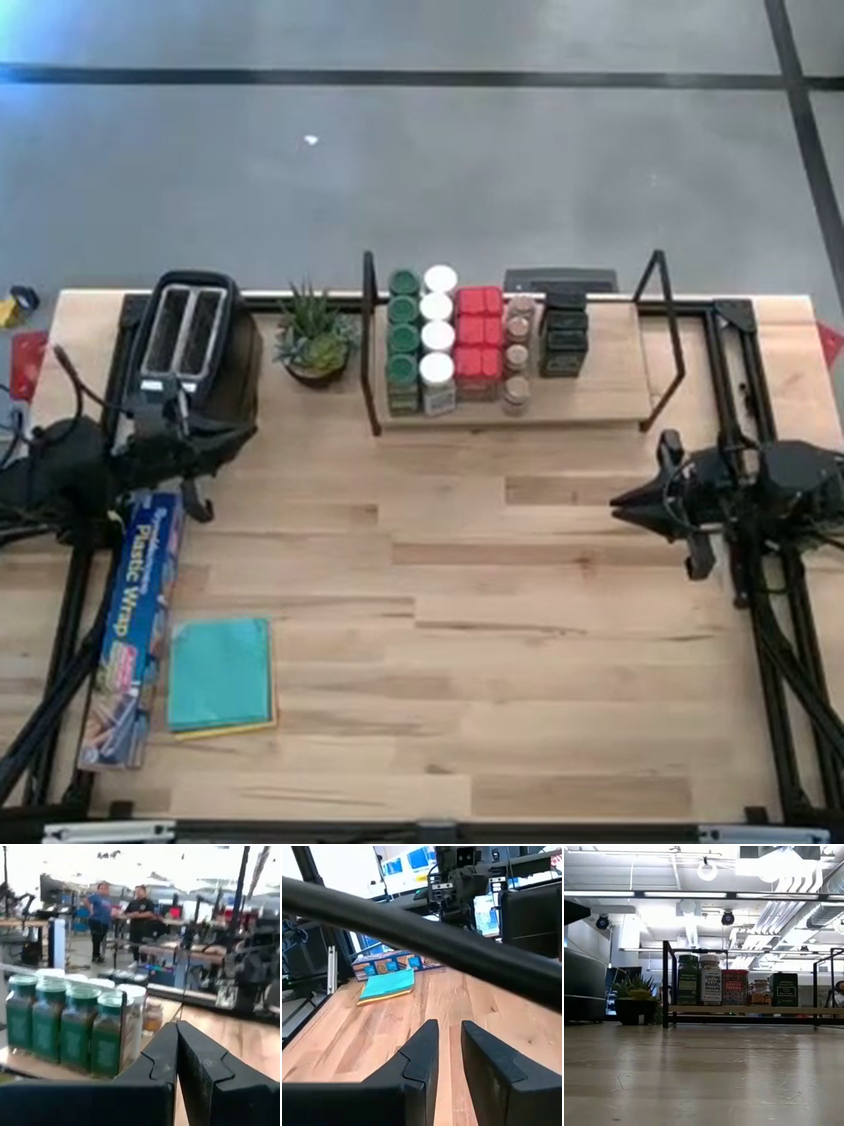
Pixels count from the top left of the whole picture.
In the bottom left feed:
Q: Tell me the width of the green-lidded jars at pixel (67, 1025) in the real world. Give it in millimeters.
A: About 39 millimeters, judging by the image.
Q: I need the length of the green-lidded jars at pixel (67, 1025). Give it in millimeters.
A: around 100 millimeters
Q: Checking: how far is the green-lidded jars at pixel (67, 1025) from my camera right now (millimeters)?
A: I'd estimate 299 millimeters.
